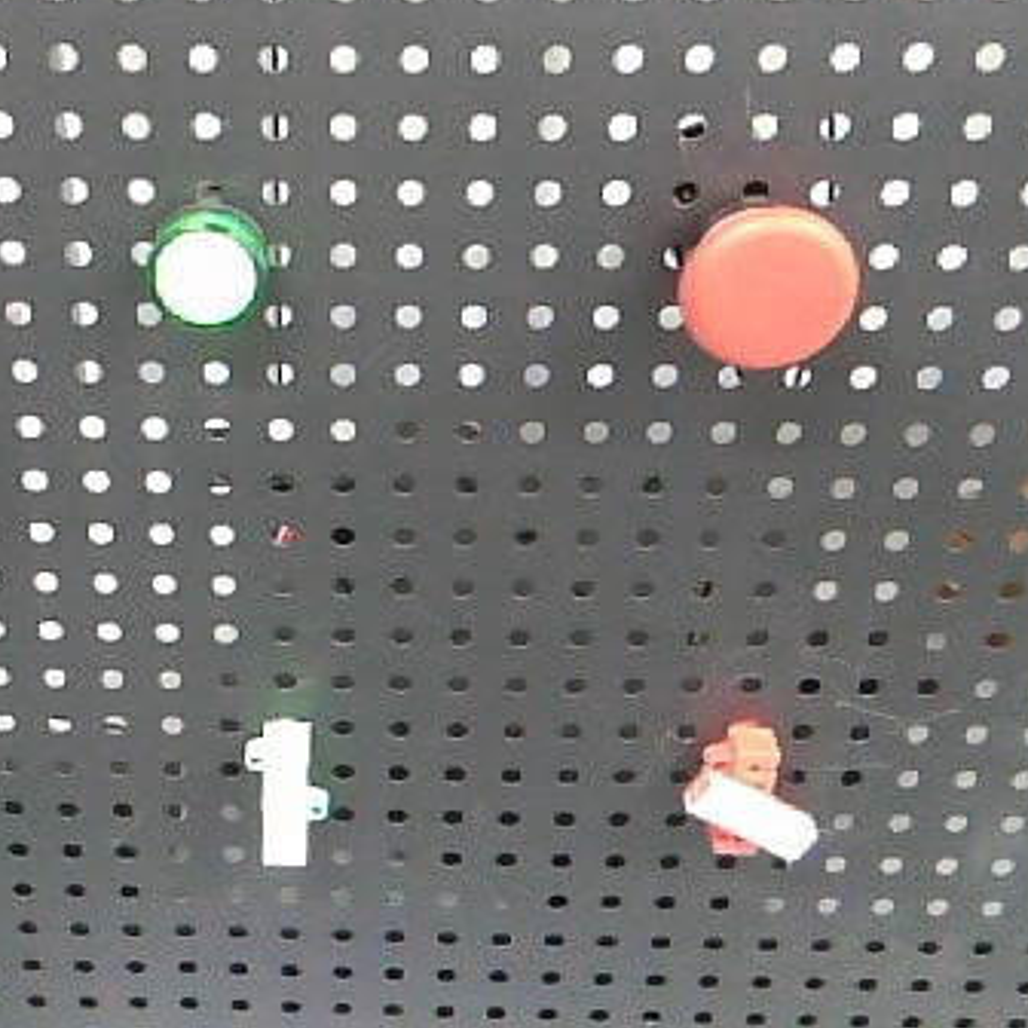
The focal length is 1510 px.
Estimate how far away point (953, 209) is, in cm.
35.0
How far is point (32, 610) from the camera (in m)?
0.405
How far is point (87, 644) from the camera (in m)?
0.411
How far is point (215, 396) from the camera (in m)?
0.375
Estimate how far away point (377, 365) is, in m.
0.369
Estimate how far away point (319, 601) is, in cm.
40.1
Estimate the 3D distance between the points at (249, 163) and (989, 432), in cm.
19.5
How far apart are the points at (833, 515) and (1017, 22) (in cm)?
12.8
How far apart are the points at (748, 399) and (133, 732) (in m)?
0.191
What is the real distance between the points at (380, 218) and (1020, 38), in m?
0.146
